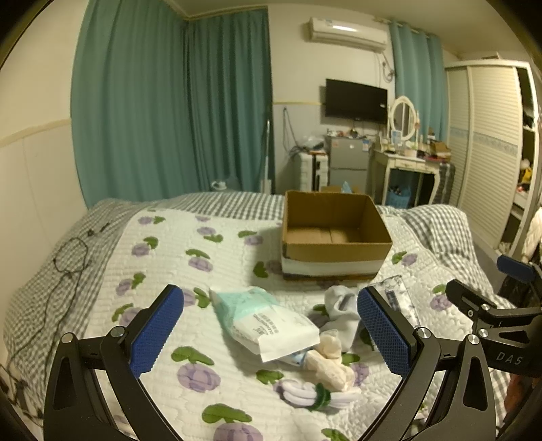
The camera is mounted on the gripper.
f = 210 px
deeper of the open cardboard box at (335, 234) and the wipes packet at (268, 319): The open cardboard box
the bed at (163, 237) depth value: 16.6 inches
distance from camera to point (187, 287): 12.6 inches
